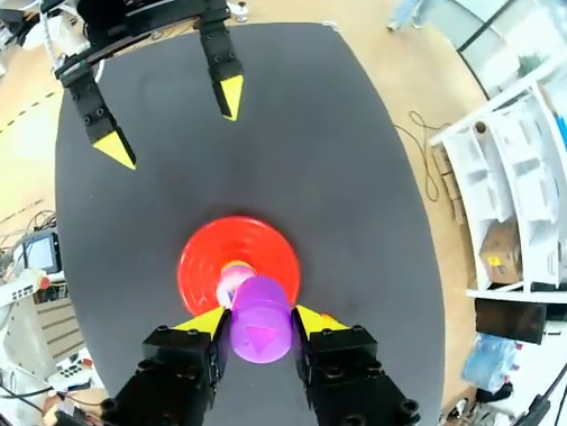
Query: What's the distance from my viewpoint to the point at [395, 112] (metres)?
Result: It's 1.325 m away.
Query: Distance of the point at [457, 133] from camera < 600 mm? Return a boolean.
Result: False
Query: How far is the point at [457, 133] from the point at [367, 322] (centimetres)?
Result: It comes to 144.2 cm.
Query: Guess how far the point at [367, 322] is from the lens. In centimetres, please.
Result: It's 35.7 cm away.
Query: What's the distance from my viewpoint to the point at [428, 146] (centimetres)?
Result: Looks like 134.0 cm.
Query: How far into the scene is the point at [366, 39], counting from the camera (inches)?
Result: I'd say 56.7 in.
